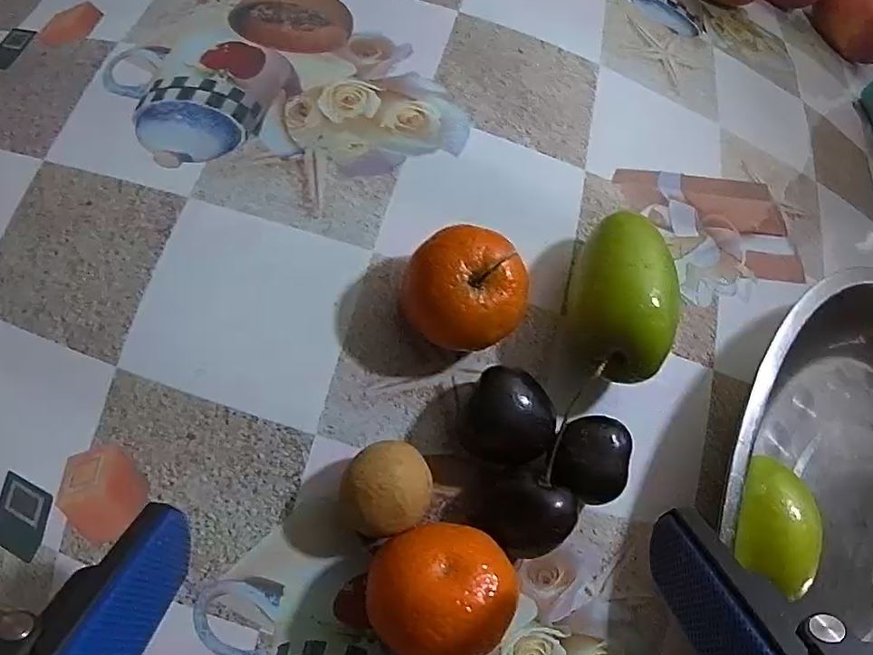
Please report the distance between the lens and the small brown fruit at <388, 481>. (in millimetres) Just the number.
139
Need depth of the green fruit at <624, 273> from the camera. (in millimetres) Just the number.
155
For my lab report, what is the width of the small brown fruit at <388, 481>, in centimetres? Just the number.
2.4
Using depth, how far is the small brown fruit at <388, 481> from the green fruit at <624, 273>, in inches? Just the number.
3.5
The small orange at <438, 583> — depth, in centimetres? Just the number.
12.6
